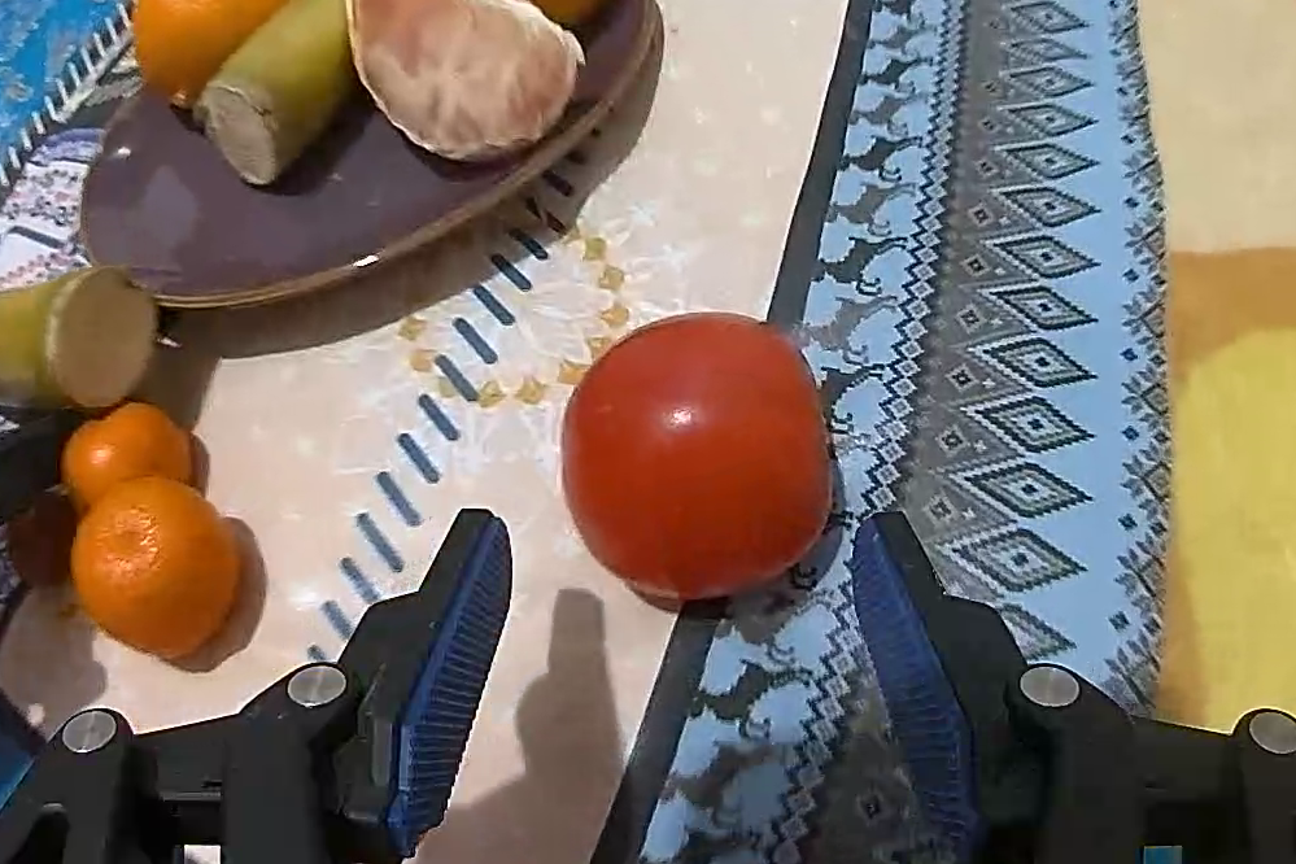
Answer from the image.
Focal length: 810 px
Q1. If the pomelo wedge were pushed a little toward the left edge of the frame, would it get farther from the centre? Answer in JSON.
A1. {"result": "yes"}

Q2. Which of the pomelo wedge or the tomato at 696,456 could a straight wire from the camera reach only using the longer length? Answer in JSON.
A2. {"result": "the pomelo wedge"}

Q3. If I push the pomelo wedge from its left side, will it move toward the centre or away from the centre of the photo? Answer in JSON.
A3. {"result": "toward the centre"}

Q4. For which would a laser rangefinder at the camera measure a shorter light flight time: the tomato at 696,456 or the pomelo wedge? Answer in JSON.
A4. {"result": "the tomato"}

